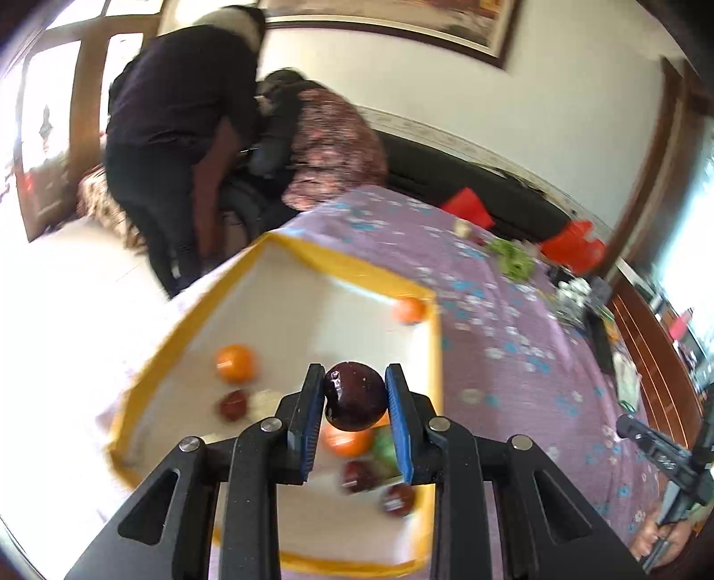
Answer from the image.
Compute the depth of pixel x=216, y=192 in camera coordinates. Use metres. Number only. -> 1.192
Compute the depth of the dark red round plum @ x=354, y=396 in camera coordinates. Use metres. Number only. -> 0.106
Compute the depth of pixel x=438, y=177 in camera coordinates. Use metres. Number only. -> 1.412
